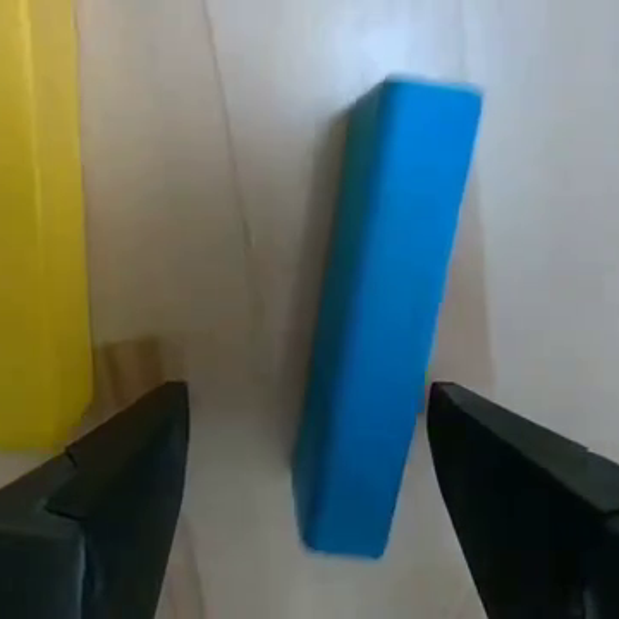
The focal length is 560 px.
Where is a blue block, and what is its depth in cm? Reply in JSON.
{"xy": [415, 117], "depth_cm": 7.8}
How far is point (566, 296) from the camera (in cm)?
10.9
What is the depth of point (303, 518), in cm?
9.3
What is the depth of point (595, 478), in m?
0.067
